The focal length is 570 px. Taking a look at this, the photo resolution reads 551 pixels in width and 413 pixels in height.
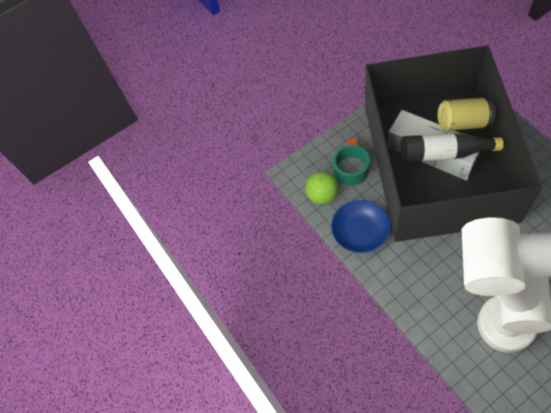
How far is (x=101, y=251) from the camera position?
244.2 centimetres

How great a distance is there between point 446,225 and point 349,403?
1001mm

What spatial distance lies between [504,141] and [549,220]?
214mm

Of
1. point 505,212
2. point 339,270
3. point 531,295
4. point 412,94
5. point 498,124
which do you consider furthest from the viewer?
point 339,270

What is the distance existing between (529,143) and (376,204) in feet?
1.403

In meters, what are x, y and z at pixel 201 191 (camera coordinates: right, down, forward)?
(-0.323, -0.066, 2.516)

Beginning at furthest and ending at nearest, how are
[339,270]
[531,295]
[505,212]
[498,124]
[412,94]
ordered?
1. [339,270]
2. [412,94]
3. [498,124]
4. [505,212]
5. [531,295]

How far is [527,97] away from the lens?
2526mm

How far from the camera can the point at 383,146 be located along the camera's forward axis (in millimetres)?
1288

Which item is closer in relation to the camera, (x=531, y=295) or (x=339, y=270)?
(x=531, y=295)

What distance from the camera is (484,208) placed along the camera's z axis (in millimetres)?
1229

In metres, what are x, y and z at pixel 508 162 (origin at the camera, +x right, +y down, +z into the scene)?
(0.552, -0.104, 1.333)

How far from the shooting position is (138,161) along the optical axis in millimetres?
2632

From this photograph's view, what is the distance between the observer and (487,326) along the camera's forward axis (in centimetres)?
118.7

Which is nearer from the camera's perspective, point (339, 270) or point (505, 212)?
point (505, 212)

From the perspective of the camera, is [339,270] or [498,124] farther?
[339,270]

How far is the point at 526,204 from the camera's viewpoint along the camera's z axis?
1234 millimetres

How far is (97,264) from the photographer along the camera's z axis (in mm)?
2416

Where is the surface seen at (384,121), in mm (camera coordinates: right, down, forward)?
(285, -223, 1494)

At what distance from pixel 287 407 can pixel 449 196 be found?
3.541 ft

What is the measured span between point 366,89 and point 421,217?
0.379 m

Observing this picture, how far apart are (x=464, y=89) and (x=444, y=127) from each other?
21.4cm

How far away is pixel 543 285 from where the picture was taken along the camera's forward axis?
104.4 centimetres
